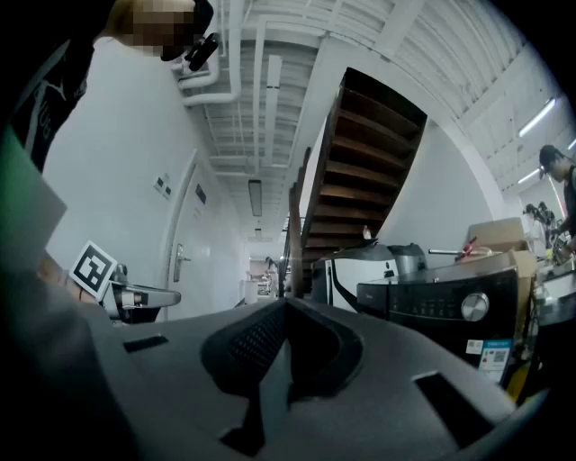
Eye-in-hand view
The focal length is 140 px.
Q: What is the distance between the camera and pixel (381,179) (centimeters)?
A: 154
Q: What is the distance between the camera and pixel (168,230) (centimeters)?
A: 95
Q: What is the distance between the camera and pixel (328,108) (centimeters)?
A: 108
